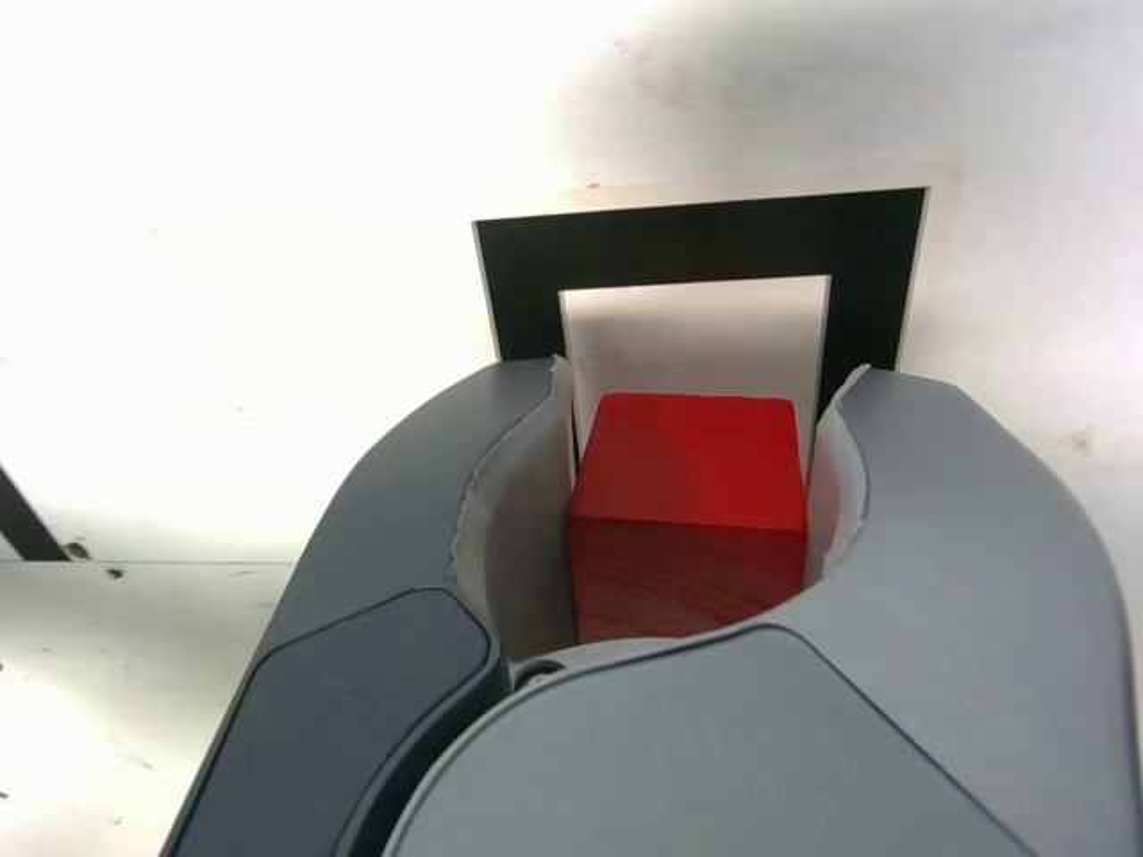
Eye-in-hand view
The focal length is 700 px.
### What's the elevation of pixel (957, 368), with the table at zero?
Its height is 0cm.

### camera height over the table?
It's 15cm up.

